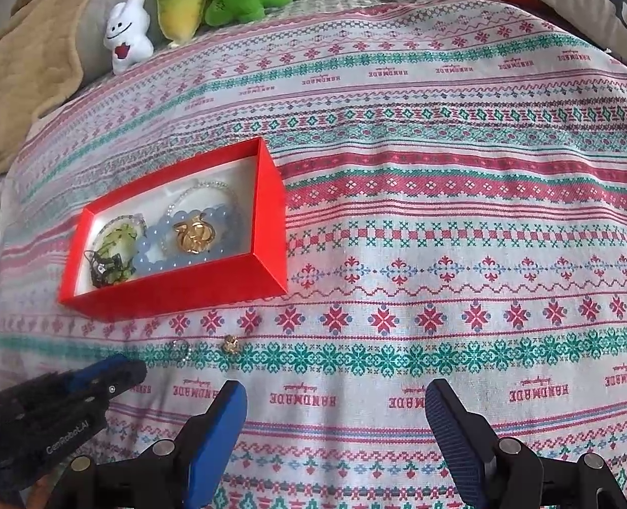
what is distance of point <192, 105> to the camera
12.9 inches

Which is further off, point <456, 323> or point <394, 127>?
Point <394, 127>

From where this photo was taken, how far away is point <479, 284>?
6.8 inches

